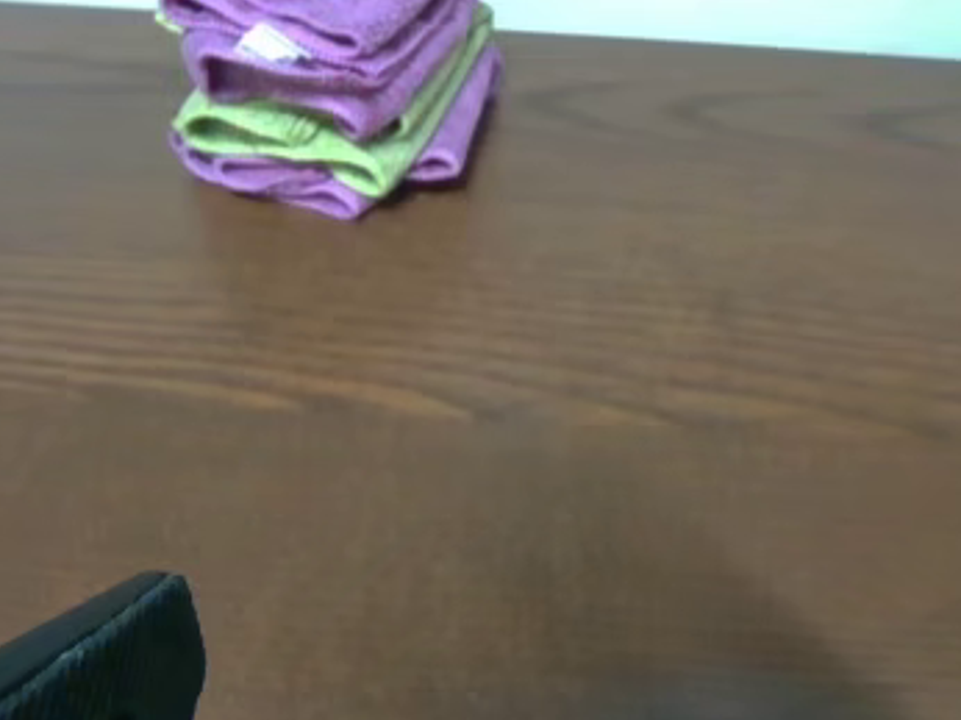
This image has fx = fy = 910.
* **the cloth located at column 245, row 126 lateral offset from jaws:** 15.9cm left.
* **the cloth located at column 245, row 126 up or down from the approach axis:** Down.
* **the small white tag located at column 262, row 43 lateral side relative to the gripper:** Left.
